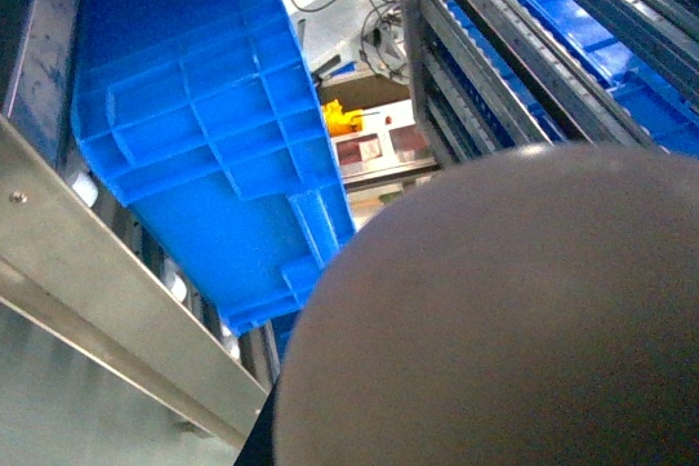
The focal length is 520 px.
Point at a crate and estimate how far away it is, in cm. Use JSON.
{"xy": [199, 120], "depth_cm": 33.9}
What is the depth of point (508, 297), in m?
0.077
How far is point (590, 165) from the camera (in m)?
0.087
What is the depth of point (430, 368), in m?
0.077
